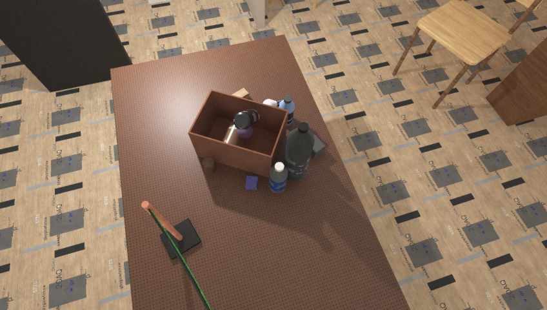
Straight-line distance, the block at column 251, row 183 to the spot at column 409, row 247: 4 feet.
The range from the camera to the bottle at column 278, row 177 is 3 feet.
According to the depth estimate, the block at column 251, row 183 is 4 feet from the camera.
